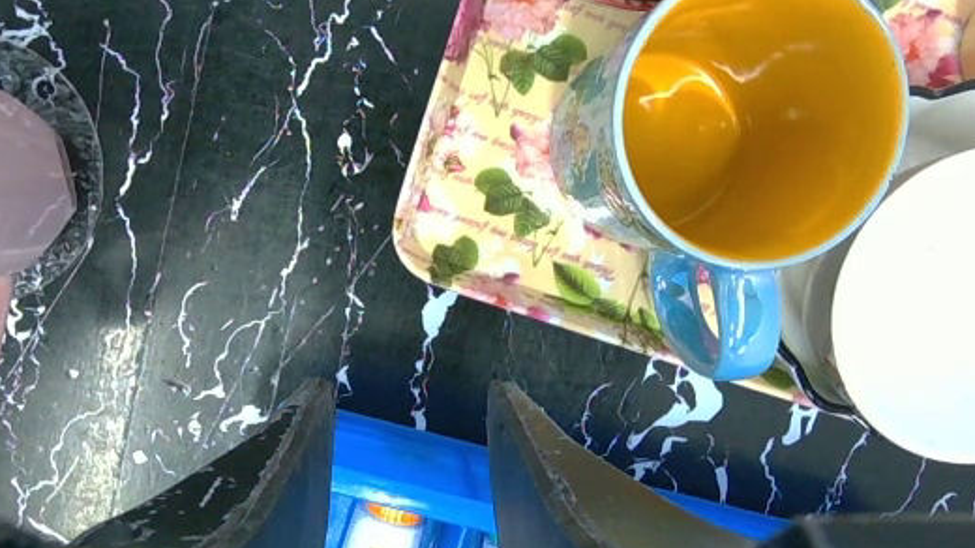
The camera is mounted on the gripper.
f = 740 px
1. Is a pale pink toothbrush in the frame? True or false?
false
